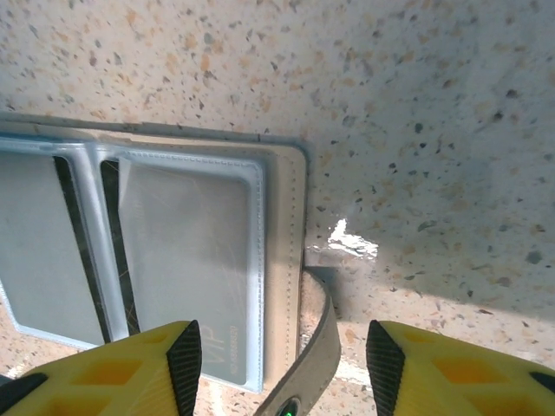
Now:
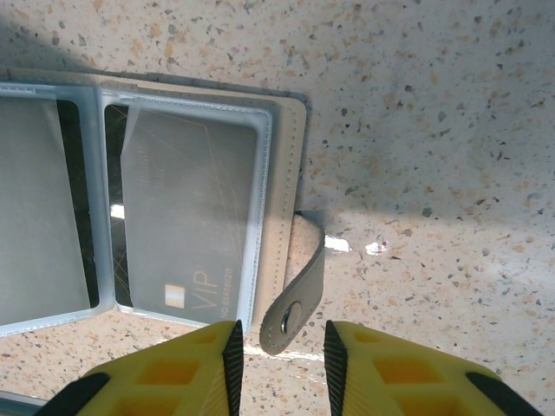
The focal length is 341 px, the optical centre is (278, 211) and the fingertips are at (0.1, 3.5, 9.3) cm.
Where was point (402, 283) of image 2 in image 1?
[494, 344]
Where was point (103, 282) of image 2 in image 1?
[116, 327]
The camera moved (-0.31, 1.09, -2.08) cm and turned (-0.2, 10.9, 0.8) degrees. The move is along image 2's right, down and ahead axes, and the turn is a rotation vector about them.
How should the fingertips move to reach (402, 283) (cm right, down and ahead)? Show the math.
In image 1: (494, 344)
Lens distortion: small
Without the rotation = (494, 344) rotated by (0.2, -10.9, -0.8) degrees = (413, 328)
Shift in y = 328 − 283 = 45 px
Pixels from centre = 328 − 211 = 117 px
Depth = (focal length × move down − pixels from centre × move ahead) ÷ shift = (341 × 1.09 − 117 × (-2.08)) ÷ 45 = (371.69 − (-243.36)) ÷ 45 = 615.05 ÷ 45 = 13.7 cm
Right of the camera = (x − centre x) × depth ÷ focal length = (402 − 278) × 13.7 ÷ 341 = 5.0 cm
Down from the camera = (y − centre y) × depth ÷ focal length = (283 − 211) × 13.7 ÷ 341 = 2.9 cm
From the fingertips = (right, down, depth) − fingertips = (5.0, 2.9, 13.7) − (0.1, 3.5, 9.3) = (4.9, -0.6, 4.4) cm
Between the fingers? no
